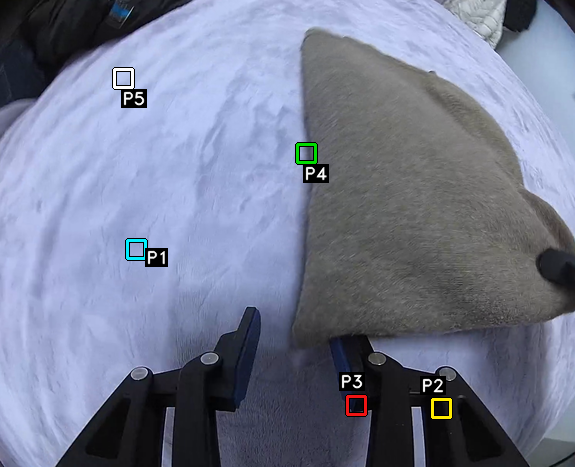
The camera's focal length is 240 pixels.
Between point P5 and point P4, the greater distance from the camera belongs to point P5.
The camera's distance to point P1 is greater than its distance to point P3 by 3.3 in.
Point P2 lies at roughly 1.7 in from the camera.
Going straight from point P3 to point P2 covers 1.1 in.
